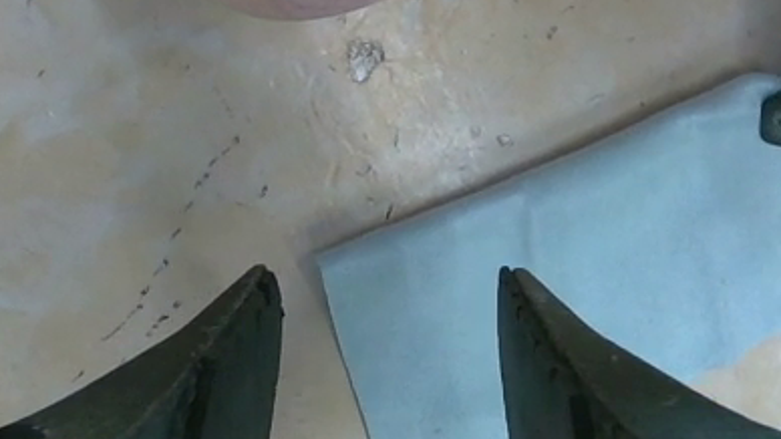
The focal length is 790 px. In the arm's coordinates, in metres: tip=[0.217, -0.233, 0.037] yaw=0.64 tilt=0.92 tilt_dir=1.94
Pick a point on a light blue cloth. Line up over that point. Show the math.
Light blue cloth: pixel (681, 228)
Where the gripper would land: (356, 277)
Gap right in the image: about 0.088 m
Gap up in the image: about 0.008 m
Image right, in the arm's axes = (cos(yaw), sin(yaw)) = (cos(0.64), sin(0.64)) = (0.802, 0.597)
Image up, in the arm's axes = (-sin(yaw), cos(yaw)) = (-0.597, 0.802)
Move = gap right * image right + gap up * image up = 0.088 * (0.802, 0.597) + 0.008 * (-0.597, 0.802) = (0.066, 0.059) m
Goal = tip + move = (0.217, -0.233) + (0.066, 0.059) = (0.283, -0.174) m
Length of the move = sqrt(0.066^2 + 0.059^2) = 0.089 m
Lined up before moving (within 0.02 m)? 0.089 >= 0.02, so no
